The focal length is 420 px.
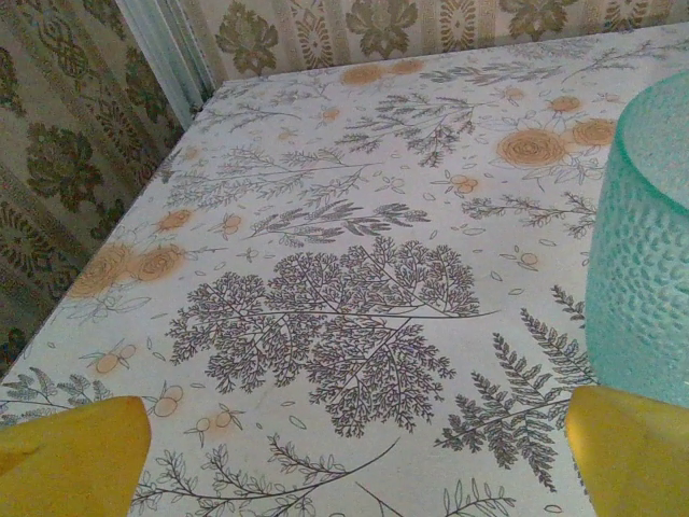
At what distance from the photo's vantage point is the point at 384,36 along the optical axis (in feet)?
1.329

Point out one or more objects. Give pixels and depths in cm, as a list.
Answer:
- cup (646, 269): 9.9 cm

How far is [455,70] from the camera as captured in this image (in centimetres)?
34.7

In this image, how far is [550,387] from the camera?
16.1cm

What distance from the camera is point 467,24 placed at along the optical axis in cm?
38.5

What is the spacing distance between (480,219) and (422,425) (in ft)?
0.384

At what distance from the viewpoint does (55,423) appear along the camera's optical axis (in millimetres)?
78

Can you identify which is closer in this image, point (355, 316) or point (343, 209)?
point (355, 316)

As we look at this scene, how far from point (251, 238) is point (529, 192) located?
163mm

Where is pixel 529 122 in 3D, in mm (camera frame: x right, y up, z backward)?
(121, 92, -279)

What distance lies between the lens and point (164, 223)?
0.283 metres

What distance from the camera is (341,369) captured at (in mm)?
183

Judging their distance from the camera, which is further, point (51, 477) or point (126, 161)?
point (126, 161)

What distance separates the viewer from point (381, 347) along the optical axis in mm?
187

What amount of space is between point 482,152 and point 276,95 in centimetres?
20.7

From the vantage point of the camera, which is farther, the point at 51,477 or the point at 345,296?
the point at 345,296

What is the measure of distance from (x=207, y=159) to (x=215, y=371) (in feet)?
0.633

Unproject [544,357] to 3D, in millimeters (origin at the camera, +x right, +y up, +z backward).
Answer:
(79, -40, -169)
